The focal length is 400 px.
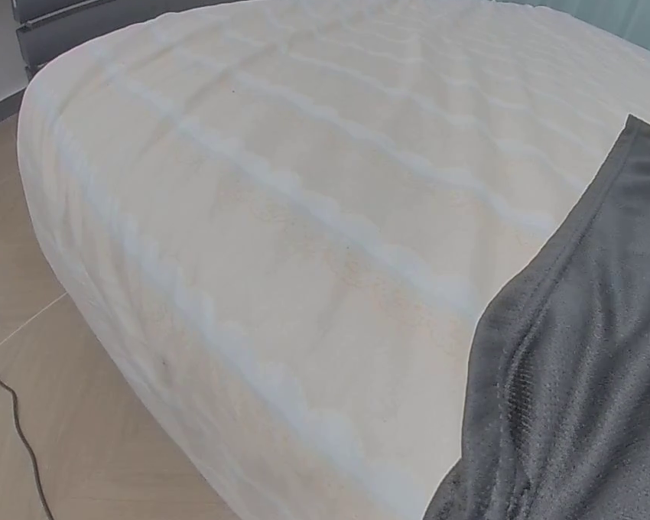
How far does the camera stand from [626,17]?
115.9cm

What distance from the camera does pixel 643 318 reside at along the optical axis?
12.8 cm

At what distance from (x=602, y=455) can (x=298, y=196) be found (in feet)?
0.601

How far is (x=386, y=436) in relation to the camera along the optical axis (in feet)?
0.402

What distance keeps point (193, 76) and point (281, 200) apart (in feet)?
0.749

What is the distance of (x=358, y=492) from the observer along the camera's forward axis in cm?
12.0

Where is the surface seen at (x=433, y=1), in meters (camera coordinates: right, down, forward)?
(0.177, -0.544, 0.768)

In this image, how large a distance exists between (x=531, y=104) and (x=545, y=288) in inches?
10.64

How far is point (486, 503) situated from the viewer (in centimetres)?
8.5

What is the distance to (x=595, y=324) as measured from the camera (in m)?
0.129

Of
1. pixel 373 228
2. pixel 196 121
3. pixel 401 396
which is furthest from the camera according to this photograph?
pixel 196 121

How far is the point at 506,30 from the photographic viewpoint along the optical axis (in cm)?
63.8

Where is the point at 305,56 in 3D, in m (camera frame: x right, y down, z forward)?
(-0.030, -0.205, 0.412)

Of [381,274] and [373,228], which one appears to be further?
[373,228]

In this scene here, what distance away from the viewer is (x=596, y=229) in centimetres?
17.7

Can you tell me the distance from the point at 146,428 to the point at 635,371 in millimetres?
653

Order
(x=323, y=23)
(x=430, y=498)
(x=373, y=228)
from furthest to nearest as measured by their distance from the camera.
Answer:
(x=323, y=23) > (x=373, y=228) > (x=430, y=498)

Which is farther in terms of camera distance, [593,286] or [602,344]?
[593,286]

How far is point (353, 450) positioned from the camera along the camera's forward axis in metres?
0.125

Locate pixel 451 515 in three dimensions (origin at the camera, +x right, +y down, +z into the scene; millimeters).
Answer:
(29, 66, 86)

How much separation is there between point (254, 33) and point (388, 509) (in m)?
0.524

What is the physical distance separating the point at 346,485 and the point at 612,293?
13.6 cm

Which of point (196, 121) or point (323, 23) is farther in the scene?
point (323, 23)
